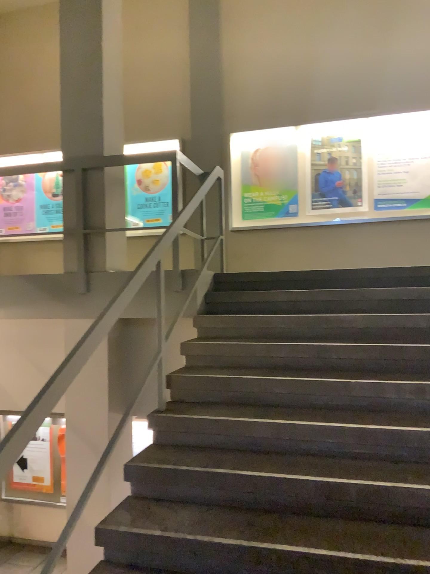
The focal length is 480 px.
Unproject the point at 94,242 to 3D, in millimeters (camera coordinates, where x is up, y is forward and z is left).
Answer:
(303, 3760, 945)

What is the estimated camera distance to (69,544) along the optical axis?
3.66 m

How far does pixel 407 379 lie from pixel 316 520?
99 centimetres

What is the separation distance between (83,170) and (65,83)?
2.29 ft

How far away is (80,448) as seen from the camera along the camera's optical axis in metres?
3.67

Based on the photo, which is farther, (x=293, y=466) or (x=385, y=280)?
(x=385, y=280)

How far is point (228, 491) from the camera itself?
2166 millimetres

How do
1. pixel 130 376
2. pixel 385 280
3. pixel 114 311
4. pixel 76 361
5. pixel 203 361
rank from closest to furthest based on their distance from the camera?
pixel 76 361 < pixel 114 311 < pixel 203 361 < pixel 385 280 < pixel 130 376

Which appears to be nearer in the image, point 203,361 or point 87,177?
point 203,361

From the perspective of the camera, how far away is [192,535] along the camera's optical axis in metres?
1.90

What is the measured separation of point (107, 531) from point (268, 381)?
45.2 inches

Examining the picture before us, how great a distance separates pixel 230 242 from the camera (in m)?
4.37

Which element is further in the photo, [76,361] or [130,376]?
[130,376]

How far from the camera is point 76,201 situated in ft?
12.3

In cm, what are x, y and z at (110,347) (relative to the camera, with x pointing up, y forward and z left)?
(-54, 388, 85)

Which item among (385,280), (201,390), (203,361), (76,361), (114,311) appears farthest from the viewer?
(385,280)

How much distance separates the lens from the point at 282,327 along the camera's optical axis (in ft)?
10.7

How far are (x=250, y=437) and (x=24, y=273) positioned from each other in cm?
242

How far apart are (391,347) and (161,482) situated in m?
1.56

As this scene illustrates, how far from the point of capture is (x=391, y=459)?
7.22ft

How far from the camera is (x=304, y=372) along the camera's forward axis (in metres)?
2.81

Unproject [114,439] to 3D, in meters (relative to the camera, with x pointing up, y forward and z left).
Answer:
(-1.26, 3.80, 0.80)

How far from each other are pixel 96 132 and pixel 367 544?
332 centimetres
